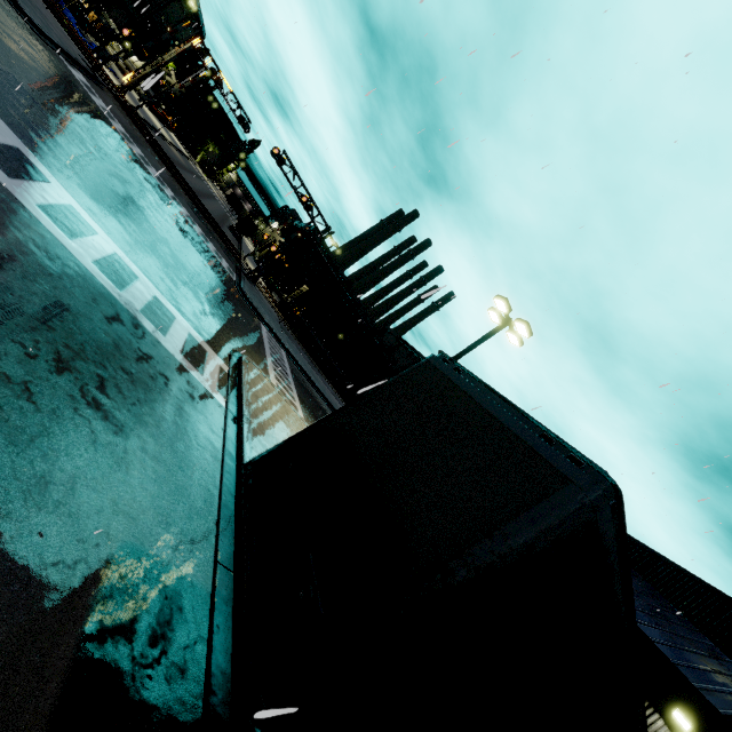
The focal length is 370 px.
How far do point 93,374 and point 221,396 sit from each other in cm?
454

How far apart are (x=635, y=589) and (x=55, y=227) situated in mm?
19020

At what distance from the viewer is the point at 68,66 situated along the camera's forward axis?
786 inches

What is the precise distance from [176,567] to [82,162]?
45.0 feet

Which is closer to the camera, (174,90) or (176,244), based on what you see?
(176,244)

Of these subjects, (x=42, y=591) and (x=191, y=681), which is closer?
(x=42, y=591)

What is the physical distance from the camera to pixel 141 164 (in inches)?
858

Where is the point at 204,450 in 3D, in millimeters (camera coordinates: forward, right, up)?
(7730, -3418, -1776)

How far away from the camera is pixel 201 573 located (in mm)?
5438

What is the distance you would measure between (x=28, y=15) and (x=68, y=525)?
85.8 ft

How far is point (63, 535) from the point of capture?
155 inches

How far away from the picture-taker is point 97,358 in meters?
6.38

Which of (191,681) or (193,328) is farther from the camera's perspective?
(193,328)

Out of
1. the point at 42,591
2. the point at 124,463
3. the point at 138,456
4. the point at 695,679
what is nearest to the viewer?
the point at 42,591

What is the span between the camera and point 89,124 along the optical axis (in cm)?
1639

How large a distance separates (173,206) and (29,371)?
2177cm

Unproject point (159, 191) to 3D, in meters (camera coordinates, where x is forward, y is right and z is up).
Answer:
(21.62, -12.20, 10.31)

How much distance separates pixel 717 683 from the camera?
29.3 ft

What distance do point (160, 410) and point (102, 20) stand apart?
6120 cm

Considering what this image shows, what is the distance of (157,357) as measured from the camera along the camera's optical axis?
8.41 metres

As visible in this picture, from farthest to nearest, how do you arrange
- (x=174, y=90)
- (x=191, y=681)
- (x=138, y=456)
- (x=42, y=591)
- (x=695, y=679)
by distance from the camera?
(x=174, y=90)
(x=695, y=679)
(x=138, y=456)
(x=191, y=681)
(x=42, y=591)

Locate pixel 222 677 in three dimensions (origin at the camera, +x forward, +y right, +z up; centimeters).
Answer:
(454, -178, -387)

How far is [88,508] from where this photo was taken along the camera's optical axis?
441 cm
